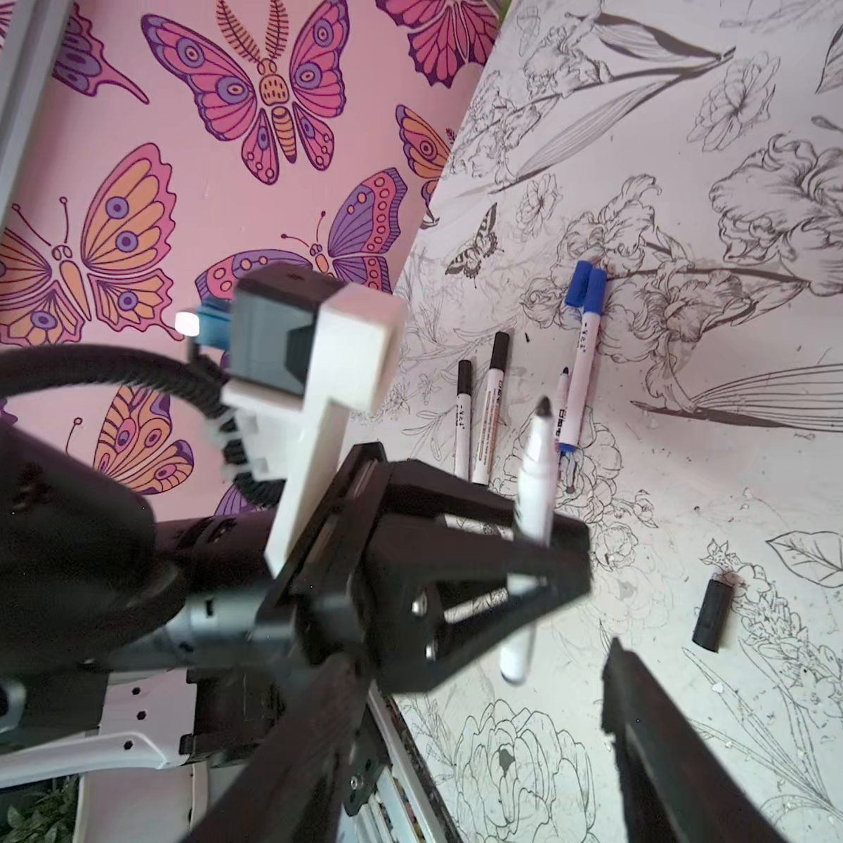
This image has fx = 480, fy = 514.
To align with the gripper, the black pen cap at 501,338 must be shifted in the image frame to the left.
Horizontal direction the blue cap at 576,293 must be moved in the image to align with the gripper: left.
